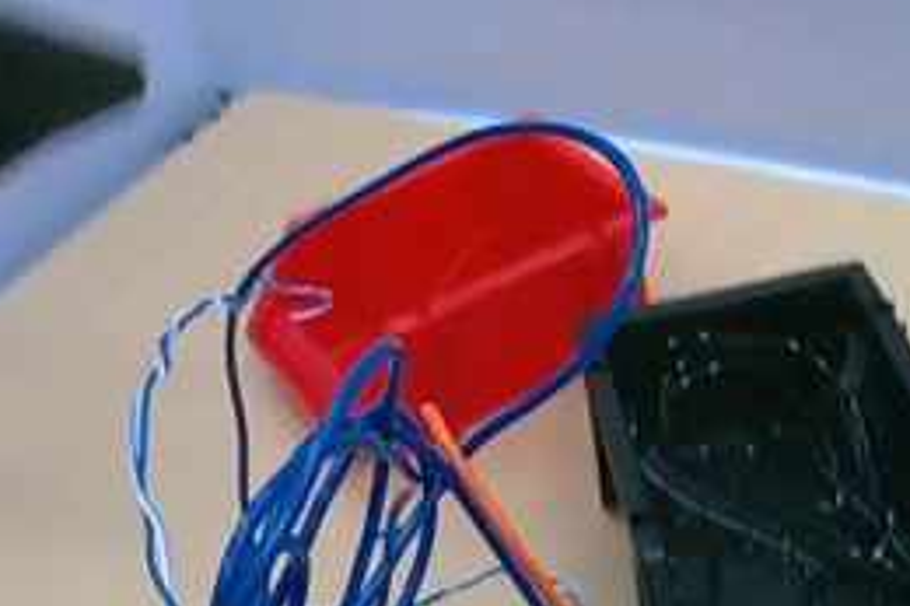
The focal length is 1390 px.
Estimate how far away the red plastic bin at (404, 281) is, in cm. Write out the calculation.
Actual size ≈ 18.0 cm
Opposite edges: (296, 395), (617, 181)
Apparent size = sqrt((617 - 296)^2 + (395 - 181)^2) = 386 px
Distance from the camera = focal length * actual size / apparent size = 1390 * 18.0 / 386 = 64.8 cm
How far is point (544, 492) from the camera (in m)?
0.619
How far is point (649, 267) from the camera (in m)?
0.718
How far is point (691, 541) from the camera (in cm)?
53.5
